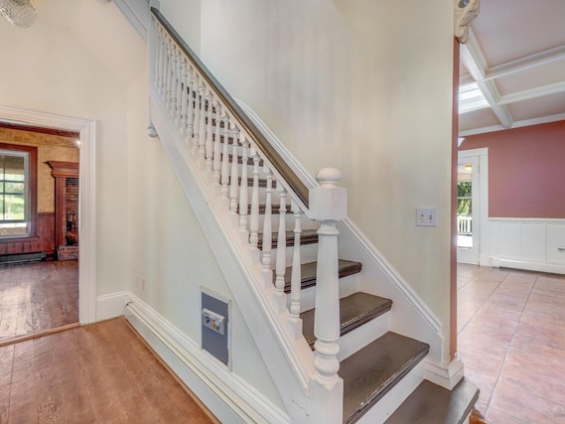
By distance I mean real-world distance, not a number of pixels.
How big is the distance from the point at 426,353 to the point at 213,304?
4.14ft

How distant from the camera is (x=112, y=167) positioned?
270cm

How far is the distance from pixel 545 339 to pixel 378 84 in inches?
102

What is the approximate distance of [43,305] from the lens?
9.83ft

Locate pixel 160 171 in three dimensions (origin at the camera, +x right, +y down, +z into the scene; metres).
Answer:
(-1.01, -0.34, 2.17)

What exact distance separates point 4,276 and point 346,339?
18.7 ft

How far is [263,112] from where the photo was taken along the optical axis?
2863 mm

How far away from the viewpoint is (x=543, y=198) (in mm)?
4835

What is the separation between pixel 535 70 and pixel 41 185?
8.79 meters

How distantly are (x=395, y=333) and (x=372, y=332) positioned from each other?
0.67ft

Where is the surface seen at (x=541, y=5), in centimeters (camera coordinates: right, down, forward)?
(216, -172, 232)

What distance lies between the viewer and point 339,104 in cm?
210

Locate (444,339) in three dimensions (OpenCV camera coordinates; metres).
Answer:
(0.93, 0.73, 1.57)

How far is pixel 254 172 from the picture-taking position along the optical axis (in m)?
1.31

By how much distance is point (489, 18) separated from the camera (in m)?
2.49

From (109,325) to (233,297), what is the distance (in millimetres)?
1966

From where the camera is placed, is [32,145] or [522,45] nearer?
[522,45]

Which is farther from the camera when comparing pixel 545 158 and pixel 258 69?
pixel 545 158

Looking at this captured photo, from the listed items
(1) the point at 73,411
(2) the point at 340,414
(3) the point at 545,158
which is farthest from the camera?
(3) the point at 545,158

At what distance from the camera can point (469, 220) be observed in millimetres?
5902

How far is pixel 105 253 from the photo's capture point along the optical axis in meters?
2.66

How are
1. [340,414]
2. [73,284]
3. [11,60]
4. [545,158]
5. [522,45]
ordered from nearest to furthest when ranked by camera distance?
[340,414] → [11,60] → [522,45] → [73,284] → [545,158]

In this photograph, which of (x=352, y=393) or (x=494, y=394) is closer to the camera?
(x=352, y=393)
